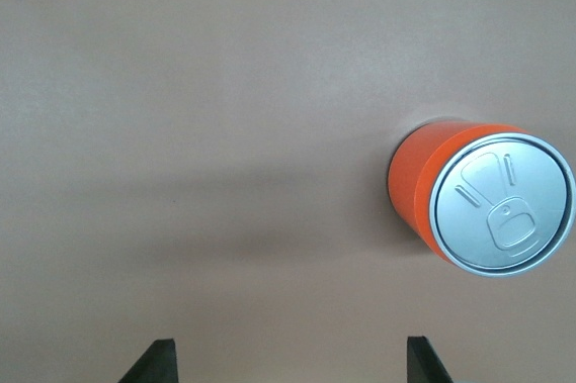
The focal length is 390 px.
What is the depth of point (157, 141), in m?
0.61
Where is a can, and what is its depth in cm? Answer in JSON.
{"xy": [485, 191], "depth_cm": 42.5}
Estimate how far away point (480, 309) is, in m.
0.68
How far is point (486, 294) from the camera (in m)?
0.67
